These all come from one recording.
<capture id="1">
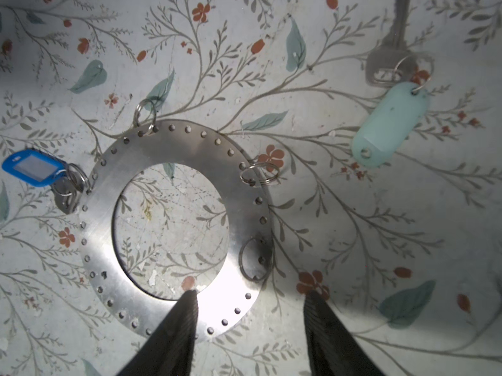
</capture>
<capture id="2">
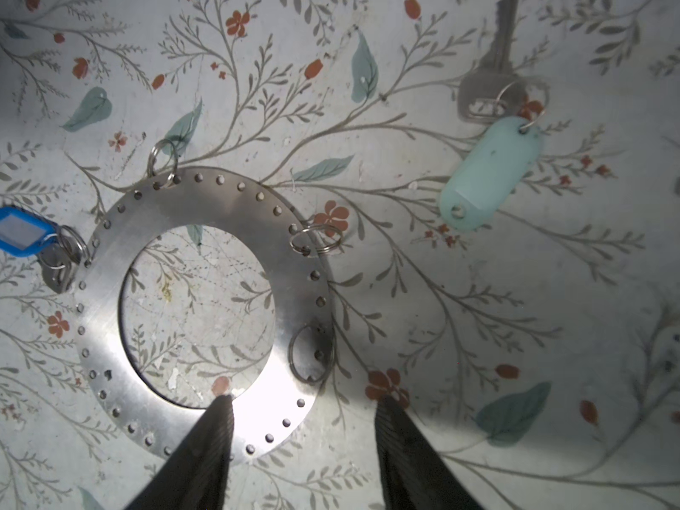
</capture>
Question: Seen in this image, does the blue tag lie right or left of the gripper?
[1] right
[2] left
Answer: [2]

